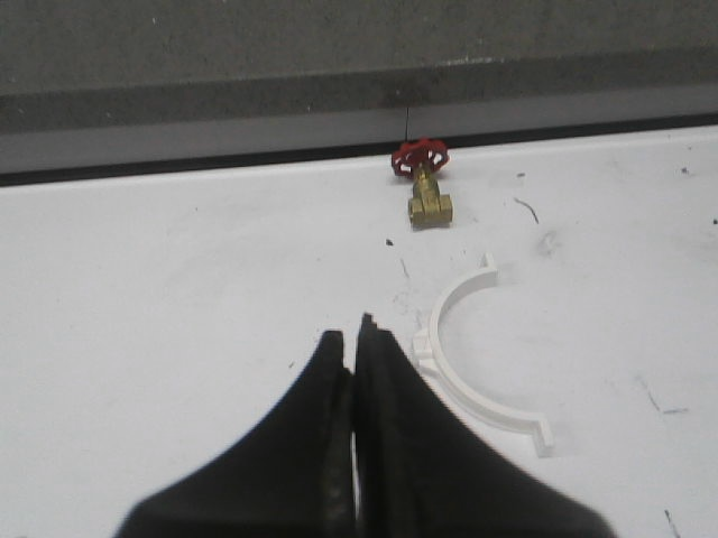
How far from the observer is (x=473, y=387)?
368mm

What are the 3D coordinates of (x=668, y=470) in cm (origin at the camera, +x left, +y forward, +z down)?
(-18.3, 32.9, 13.4)

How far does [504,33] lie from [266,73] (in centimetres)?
21.0

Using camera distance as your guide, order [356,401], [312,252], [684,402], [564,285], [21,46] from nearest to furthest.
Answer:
1. [356,401]
2. [684,402]
3. [564,285]
4. [312,252]
5. [21,46]

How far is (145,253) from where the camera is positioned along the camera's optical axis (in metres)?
0.45

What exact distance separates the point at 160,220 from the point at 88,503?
0.23 m

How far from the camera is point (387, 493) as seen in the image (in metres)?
0.07

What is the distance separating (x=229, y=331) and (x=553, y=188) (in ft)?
0.99

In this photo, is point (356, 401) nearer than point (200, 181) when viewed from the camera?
Yes

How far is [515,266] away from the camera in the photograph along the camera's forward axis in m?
0.43

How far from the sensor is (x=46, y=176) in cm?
51.2

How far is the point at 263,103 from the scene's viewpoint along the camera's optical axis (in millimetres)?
472

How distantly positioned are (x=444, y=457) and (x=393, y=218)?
40.2 cm

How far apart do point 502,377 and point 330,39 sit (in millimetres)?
317

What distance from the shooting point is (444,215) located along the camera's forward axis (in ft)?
1.49

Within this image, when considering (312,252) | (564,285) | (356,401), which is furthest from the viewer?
(312,252)

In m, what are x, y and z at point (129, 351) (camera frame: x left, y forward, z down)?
(0.162, 0.390, 0.075)

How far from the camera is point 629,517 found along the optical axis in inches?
12.30

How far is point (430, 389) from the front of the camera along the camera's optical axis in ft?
0.31

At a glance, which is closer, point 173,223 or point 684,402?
point 684,402

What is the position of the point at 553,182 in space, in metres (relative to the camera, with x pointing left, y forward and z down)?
(-0.173, 0.493, -0.055)

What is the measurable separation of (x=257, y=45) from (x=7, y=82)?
20.4 centimetres

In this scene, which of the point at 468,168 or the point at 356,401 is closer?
the point at 356,401
